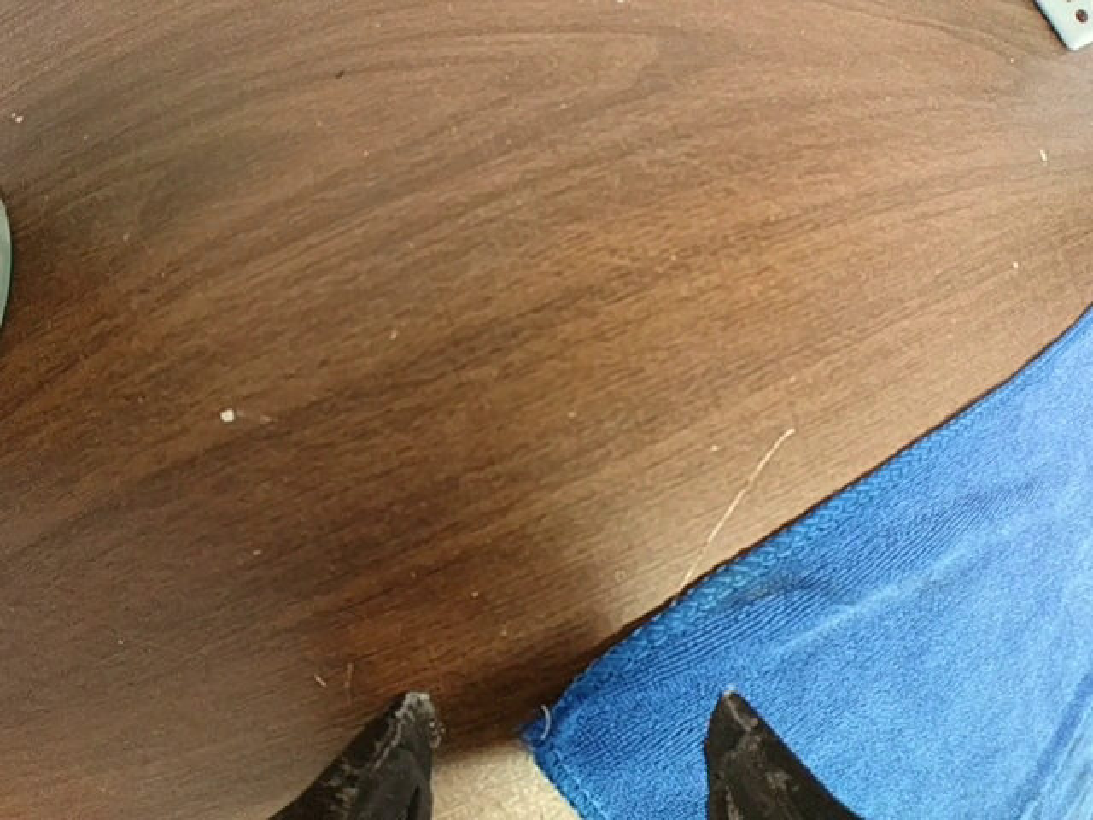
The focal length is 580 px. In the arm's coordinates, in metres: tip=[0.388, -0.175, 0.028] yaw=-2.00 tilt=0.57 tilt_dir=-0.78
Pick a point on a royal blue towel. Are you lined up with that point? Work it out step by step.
Royal blue towel: pixel (905, 632)
Where the gripper would land: (546, 690)
Error right in the picture ≈ 0.101 m
Error up in the picture ≈ 0.001 m
Picture right, in the arm's axes = (cos(yaw), sin(yaw)) = (cos(-2.00), sin(-2.00)) = (-0.416, -0.909)
Picture up, in the arm's axes = (-sin(yaw), cos(yaw)) = (0.909, -0.416)
Move = error right × picture right + error up × picture up = 0.101 × (-0.416, -0.909) + 0.001 × (0.909, -0.416) = (-0.041, -0.092) m
Goal = tip + move = (0.388, -0.175) + (-0.041, -0.092) = (0.347, -0.267) m
Distance to move = √((-0.041)² + (-0.092)²) = 0.101 m
Lined up (within 0.02 m)? 0.101 ≥ 0.02, so no
